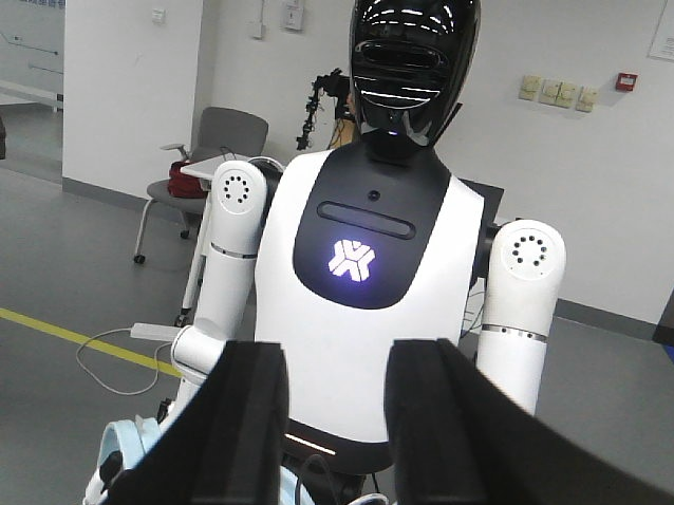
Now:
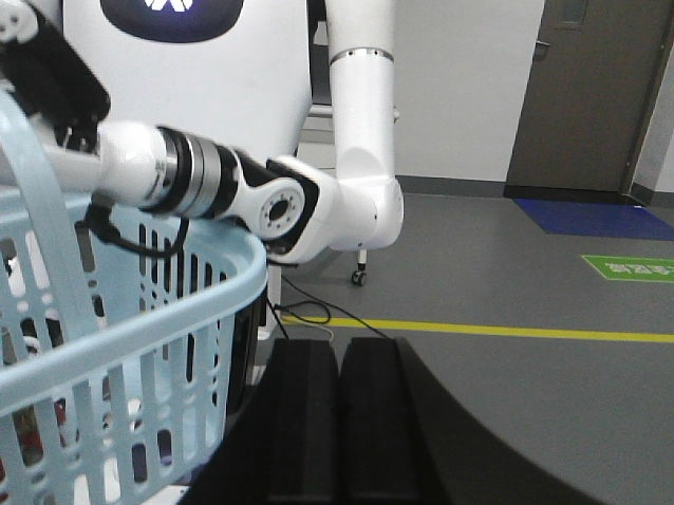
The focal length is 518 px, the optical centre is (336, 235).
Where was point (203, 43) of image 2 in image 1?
[371, 311]
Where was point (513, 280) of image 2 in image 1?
[649, 453]
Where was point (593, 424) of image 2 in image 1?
out of view
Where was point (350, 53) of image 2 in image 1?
[503, 329]
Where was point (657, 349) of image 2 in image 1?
out of view
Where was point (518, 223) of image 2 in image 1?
[665, 377]
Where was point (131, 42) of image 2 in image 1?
[311, 296]
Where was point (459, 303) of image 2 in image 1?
hidden
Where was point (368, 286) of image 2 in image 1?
hidden
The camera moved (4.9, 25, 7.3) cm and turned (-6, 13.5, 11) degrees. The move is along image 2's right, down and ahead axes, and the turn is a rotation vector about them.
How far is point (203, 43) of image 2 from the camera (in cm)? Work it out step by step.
Match in image 1: (371, 311)
Lens distortion: small
Corrected for the turn = (371, 311) rotated by (6, -13.5, -11) degrees = (258, 260)
Shift in y = 260 - 43 = 217 px
Pixels from centre = 260 - 235 = 25 px
Depth = (focal length * move down - pixels from centre * move ahead) / shift = (518 * 25 - 25 * 7.3) / 217 = (12950 - 182.5) / 217 = 12767.5 / 217 = 58.8 cm
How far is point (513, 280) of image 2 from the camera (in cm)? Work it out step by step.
Match in image 1: (649, 453)
Lens distortion: small
Corrected for the turn = (649, 453) rotated by (6, -13.5, -11) degrees = (520, 329)
Shift in y = 329 - 280 = 49 px
Pixels from centre = 329 - 235 = 94 px
Depth = (focal length * move down - pixels from centre * move ahead) / shift = (518 * 25 - 94 * 7.3) / 49 = (12950 - 686.2) / 49 = 12263.8 / 49 = 250.3 cm
